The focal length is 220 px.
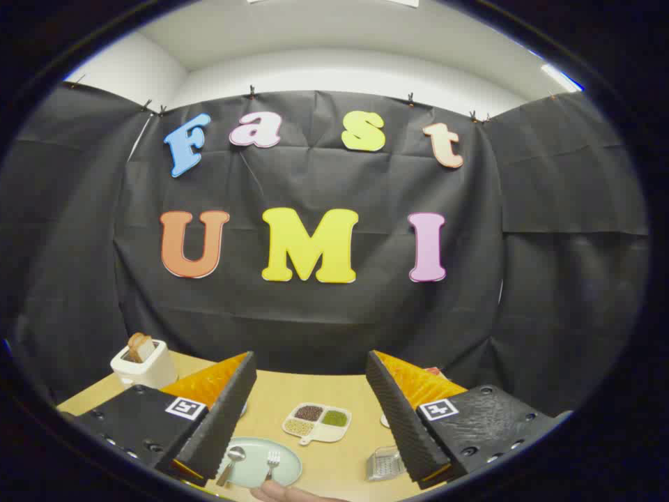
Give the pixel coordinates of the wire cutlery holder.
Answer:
[384, 464]

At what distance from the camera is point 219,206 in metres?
0.771

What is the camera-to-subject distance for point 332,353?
0.781m

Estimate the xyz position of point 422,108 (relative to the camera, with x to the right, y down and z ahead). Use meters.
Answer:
(0.476, -0.851, 0.863)

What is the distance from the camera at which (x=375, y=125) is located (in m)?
0.830

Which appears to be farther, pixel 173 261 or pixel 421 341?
pixel 421 341

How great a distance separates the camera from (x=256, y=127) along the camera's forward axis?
2.579ft

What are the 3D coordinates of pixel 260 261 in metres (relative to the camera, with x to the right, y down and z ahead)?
(-0.264, 0.041, 0.779)

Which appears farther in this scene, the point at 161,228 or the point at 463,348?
the point at 463,348

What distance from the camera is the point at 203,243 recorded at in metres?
0.756

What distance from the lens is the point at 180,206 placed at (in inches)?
29.60

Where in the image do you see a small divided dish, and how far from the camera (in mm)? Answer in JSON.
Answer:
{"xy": [318, 422], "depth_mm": 404}

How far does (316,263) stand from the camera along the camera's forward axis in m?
0.800

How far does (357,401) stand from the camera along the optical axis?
51.8 centimetres

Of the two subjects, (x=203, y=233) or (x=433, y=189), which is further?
(x=433, y=189)

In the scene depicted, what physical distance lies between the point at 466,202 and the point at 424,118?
20.66 inches

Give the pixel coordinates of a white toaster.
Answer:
(144, 366)

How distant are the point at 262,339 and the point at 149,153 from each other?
3.870 ft

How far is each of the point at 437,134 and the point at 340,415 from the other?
4.298 feet

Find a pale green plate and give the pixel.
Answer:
[251, 473]

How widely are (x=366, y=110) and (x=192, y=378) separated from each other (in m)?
1.134
